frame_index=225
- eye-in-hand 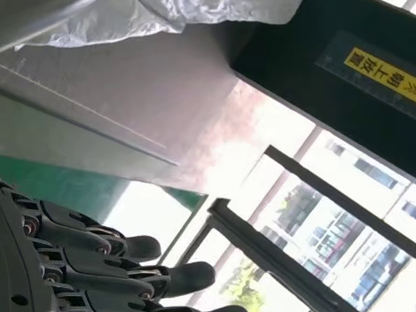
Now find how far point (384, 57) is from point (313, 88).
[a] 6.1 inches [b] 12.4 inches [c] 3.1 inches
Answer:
c
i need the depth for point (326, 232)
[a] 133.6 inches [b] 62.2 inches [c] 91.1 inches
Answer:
c
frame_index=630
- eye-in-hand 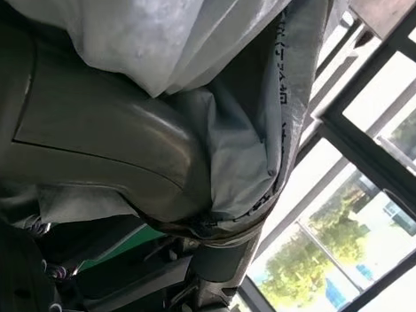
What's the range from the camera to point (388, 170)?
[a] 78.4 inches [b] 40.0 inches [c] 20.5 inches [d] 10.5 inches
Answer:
a
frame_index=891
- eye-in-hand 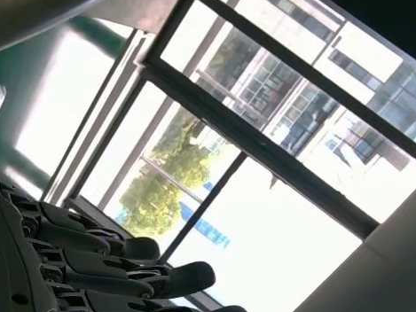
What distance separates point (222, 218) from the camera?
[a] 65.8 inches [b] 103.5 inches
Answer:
b
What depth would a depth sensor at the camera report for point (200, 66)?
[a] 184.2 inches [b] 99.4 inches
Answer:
b
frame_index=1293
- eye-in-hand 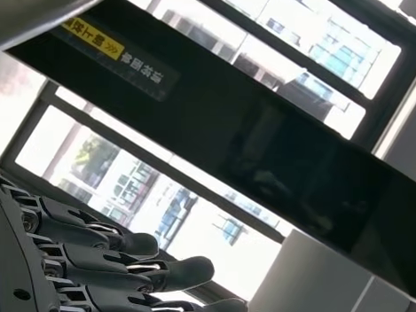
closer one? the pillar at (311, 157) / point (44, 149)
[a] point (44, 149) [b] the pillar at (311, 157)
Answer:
b
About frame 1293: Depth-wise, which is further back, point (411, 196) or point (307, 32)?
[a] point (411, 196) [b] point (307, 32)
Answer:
b
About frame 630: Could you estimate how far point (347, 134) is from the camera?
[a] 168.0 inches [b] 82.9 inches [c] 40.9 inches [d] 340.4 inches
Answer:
b
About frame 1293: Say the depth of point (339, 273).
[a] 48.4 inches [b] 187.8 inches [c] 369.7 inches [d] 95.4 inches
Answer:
d
